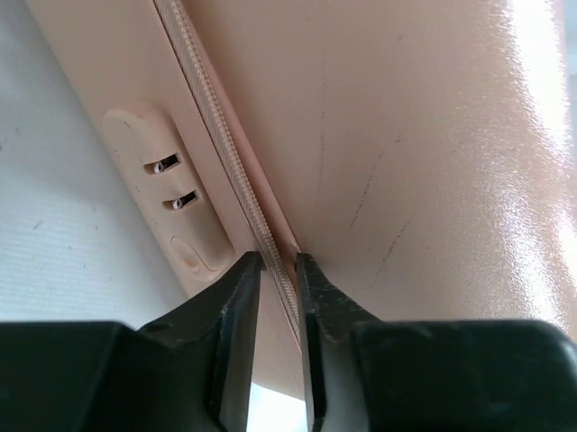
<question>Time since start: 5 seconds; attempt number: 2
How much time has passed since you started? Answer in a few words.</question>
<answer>5 seconds</answer>
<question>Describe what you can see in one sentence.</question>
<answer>Two black gripper fingers are at the zipper of a glossy pinkish-beige hard case, which has a raised panel with two slots on its side and rests against a pale surface.</answer>
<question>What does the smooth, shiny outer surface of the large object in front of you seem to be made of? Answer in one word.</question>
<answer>Plastic</answer>
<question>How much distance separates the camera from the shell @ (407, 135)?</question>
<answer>The distance from the camera to the shell @ (407, 135) is 116 mm.</answer>
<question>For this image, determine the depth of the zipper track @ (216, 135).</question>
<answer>The camera sees the zipper track @ (216, 135) at a depth of 129 mm.</answer>
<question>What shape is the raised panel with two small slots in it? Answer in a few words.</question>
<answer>A long rounded rectangle</answer>
